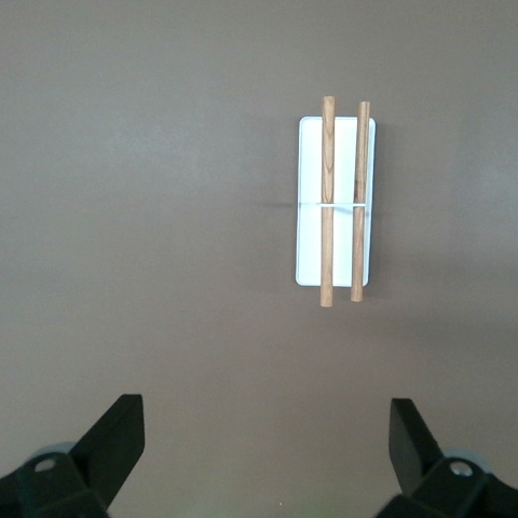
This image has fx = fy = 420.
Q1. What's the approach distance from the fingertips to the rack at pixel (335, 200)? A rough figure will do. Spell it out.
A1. Thirty-eight centimetres.

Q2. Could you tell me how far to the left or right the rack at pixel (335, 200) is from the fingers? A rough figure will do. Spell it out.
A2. Right six centimetres.

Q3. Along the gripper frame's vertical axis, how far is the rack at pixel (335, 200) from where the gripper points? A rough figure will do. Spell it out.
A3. Up eleven centimetres.

